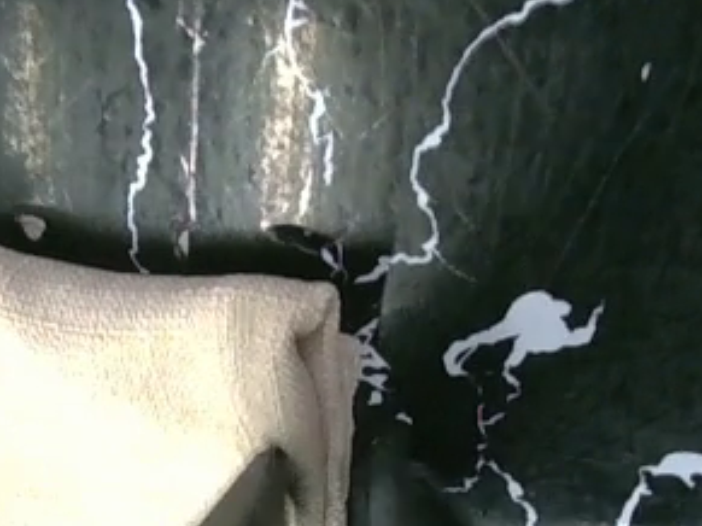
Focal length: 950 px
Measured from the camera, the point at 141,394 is 142 millimetres away.
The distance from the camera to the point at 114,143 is 146 millimetres.
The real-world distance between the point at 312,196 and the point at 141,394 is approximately 40 millimetres.
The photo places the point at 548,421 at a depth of 139 millimetres.
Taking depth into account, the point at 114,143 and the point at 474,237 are 57 millimetres apart.
